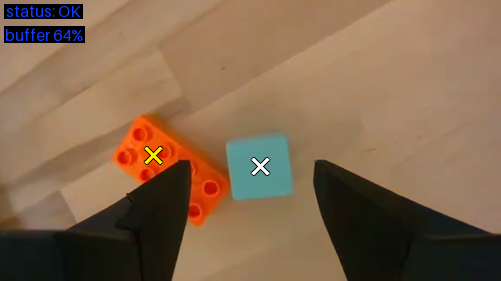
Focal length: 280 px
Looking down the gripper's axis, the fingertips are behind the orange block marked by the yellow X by 4.6 cm.
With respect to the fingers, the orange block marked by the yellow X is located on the left.
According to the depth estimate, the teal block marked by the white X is 14.3 cm from the camera.
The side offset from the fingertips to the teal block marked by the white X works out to 0.8 cm right.
